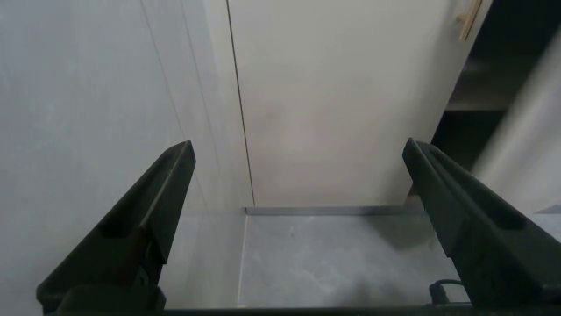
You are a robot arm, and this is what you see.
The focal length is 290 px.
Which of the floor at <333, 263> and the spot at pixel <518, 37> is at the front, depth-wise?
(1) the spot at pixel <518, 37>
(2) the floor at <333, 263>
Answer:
1
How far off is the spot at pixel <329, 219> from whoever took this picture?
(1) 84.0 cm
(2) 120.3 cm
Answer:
1
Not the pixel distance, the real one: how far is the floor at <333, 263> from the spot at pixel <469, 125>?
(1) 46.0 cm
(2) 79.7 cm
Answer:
1
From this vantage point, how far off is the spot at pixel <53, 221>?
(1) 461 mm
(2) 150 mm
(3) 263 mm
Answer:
2
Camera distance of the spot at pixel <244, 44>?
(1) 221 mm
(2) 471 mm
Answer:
2
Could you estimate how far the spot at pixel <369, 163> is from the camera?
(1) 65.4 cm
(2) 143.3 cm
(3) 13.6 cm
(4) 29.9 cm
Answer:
1
